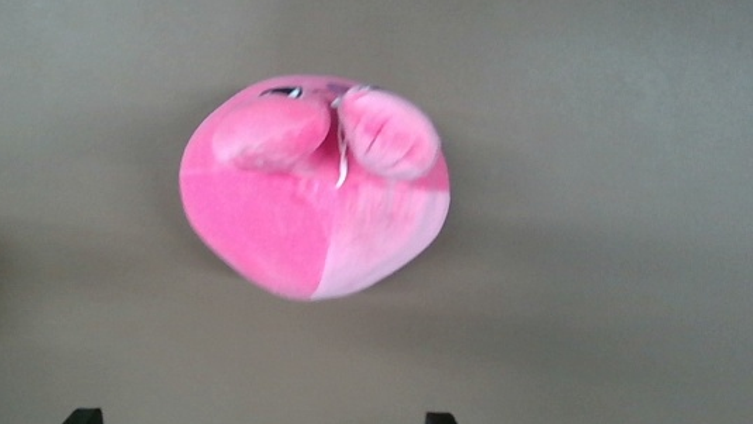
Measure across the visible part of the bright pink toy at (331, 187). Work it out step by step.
Physical span ≈ 17.9 cm
Edges: (180, 187), (448, 187)
Span in the image = 448 − 180 = 268 px
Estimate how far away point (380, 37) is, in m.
0.420
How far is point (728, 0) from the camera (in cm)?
40.7
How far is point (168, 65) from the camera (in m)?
0.429
